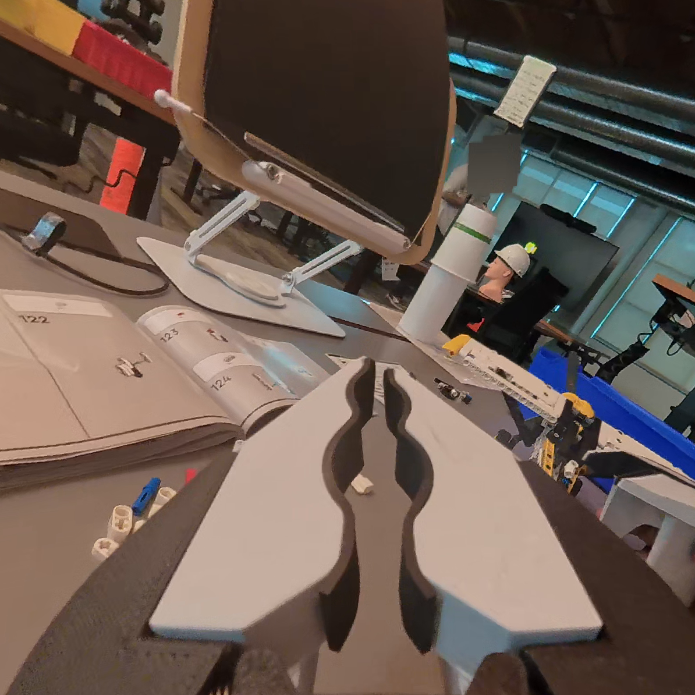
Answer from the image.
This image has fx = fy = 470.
- Checking: how far is the surface at (42, 373) from my camera right now (centimetres)? A rough figure will do.
- 24 cm
- How far off is the surface at (172, 139) from whoever took this picture (centimetres)? A rough figure will do.
- 172 cm
- Depth-wise, the surface at (539, 471) or the surface at (353, 144): which comes first?
- the surface at (539, 471)
- Looking at this photo, is the surface at (457, 653) or the surface at (561, 398) farther from where the picture was taken?
- the surface at (561, 398)
